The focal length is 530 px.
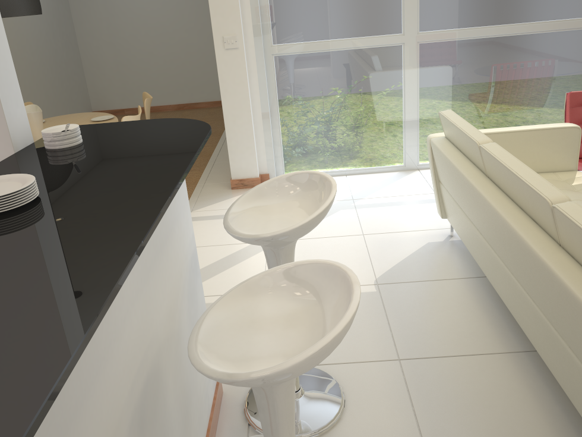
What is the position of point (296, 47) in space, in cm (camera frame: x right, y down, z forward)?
(5, -152, 461)

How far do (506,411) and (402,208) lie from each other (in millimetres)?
2193

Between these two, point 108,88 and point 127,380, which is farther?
point 108,88

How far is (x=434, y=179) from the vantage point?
3508mm

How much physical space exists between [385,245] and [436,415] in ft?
5.14

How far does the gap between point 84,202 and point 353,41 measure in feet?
12.1

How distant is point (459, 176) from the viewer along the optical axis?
2812 millimetres

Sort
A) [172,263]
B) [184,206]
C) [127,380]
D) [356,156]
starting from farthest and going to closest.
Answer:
[356,156] > [184,206] > [172,263] > [127,380]

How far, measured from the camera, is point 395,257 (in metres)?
3.51

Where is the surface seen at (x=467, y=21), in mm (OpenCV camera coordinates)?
(1549, -1722, 4523)

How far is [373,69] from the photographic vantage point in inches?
185

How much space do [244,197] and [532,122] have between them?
376 centimetres

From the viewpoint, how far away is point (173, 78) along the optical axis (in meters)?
8.69

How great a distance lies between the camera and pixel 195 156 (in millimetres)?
1754

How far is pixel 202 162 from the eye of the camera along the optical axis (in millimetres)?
5905

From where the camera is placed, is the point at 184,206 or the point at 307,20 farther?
the point at 307,20

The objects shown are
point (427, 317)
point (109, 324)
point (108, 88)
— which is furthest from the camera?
point (108, 88)

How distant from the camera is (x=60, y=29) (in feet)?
25.8

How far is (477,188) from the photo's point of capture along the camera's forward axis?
2537 mm

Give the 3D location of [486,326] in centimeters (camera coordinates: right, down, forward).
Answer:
(101, 56, 275)

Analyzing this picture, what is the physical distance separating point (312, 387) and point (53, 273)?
5.17 feet

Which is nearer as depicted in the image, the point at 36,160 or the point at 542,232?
the point at 36,160

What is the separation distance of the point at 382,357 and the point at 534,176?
43.8 inches
